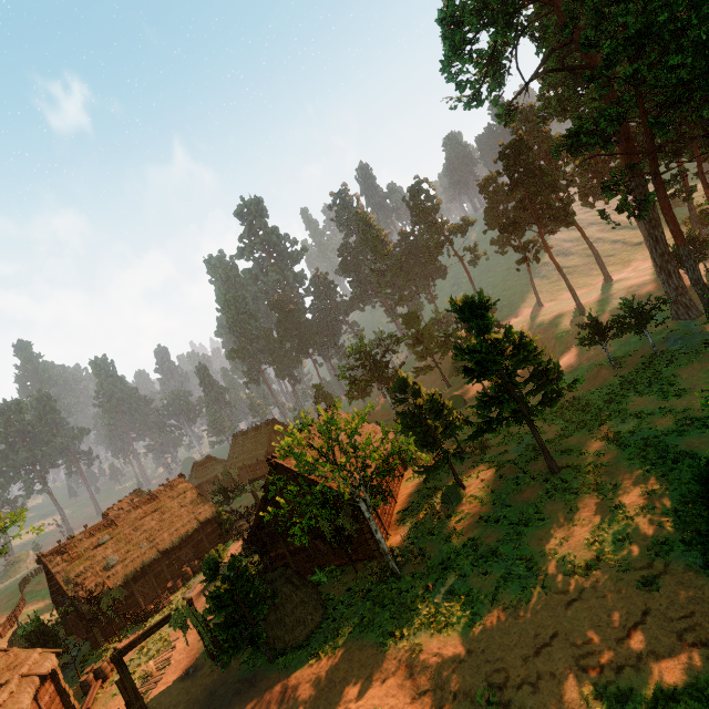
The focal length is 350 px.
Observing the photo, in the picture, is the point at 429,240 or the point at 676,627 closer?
the point at 676,627

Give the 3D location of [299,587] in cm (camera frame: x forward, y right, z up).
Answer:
(1884, -291, -1240)

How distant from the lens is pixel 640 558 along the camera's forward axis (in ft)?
43.6

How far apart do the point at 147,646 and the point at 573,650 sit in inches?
1016

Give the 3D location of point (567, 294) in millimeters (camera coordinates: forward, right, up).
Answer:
(61031, 36714, 10394)

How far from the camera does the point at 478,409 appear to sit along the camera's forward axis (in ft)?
61.2

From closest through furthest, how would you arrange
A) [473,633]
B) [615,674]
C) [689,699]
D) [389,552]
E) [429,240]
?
[689,699] < [615,674] < [473,633] < [389,552] < [429,240]

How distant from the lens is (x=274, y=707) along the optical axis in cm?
1508

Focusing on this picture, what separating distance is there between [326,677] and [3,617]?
54.5 meters

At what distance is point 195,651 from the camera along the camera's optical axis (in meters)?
20.9

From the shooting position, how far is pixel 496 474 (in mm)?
22984

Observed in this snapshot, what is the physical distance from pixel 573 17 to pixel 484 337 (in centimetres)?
2413

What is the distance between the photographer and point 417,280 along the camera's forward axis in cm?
7444

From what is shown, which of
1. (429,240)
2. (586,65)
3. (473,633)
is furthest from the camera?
(429,240)

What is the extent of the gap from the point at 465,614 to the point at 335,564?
978 centimetres

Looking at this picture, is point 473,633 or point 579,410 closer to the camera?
point 473,633

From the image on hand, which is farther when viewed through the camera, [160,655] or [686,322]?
[686,322]

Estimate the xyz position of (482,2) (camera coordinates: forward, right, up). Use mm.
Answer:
(28641, 10337, 28417)

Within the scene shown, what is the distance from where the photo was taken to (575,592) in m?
13.5

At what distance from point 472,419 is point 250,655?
28.1 metres

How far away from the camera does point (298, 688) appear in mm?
15391

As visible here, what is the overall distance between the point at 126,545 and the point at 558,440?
119ft

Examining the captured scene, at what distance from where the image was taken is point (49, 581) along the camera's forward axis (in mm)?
30188
